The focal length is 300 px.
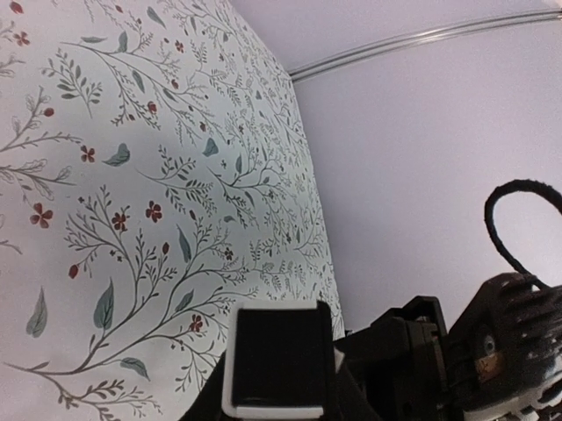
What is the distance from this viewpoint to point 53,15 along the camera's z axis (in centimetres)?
14.0

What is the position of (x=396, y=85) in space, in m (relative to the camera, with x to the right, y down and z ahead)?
(0.320, -0.328, 0.726)

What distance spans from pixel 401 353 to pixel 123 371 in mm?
159

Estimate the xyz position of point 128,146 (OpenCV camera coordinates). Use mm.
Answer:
(-112, -45, 202)

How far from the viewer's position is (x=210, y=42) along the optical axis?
367mm

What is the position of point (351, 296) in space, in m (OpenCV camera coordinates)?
(0.188, 0.233, 0.732)

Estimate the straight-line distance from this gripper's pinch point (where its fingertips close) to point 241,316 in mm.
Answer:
36

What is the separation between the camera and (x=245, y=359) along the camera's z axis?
0.062 m

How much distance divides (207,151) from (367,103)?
59.1 centimetres

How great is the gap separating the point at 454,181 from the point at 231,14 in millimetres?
628

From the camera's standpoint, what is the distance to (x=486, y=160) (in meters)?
0.625

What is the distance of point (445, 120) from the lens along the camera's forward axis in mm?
673

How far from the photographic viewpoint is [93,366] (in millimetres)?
131

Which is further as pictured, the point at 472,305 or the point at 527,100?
the point at 527,100

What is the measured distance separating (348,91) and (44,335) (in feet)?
2.722

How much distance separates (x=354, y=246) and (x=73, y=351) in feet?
2.258

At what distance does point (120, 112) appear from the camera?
199 mm

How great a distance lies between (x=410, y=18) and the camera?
625 millimetres

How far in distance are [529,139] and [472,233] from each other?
30.2 cm

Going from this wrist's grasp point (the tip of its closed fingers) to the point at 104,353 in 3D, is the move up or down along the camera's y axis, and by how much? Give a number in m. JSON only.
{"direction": "down", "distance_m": 0.035}

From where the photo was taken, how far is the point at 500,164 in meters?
0.609

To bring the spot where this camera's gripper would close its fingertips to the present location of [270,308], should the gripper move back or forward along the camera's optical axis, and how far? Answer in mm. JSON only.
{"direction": "back", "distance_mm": 23}

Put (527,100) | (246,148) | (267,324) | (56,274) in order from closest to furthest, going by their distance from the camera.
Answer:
(267,324) → (56,274) → (246,148) → (527,100)

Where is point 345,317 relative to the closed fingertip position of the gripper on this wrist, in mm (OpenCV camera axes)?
(174, 238, 640)

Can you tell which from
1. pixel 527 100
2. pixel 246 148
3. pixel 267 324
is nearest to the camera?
pixel 267 324

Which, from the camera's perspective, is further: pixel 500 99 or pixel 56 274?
pixel 500 99

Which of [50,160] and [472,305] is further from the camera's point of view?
[50,160]
